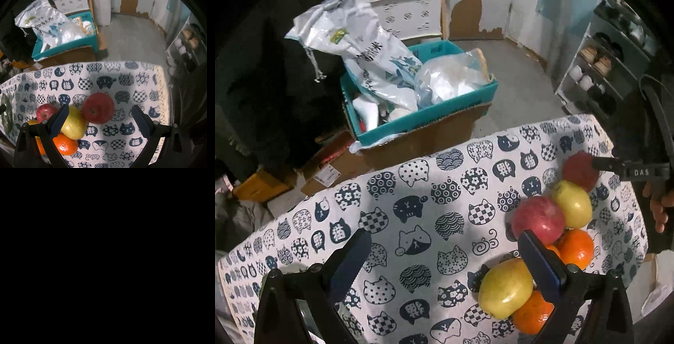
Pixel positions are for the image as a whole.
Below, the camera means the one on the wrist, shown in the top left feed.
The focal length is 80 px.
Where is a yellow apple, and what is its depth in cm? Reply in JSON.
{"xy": [74, 124], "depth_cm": 14.3}
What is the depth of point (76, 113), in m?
0.16
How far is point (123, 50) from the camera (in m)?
0.69
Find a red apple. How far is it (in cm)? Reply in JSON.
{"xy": [98, 108], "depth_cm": 14.6}
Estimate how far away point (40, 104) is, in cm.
21.3
